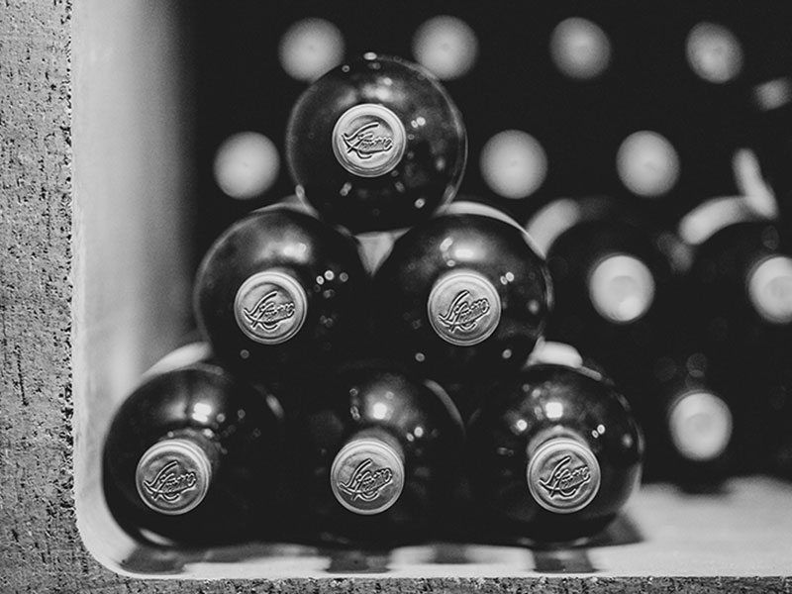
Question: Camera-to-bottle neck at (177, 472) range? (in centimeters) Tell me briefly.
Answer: Close to 47.7 cm.

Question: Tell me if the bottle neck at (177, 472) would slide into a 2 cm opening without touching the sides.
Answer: No

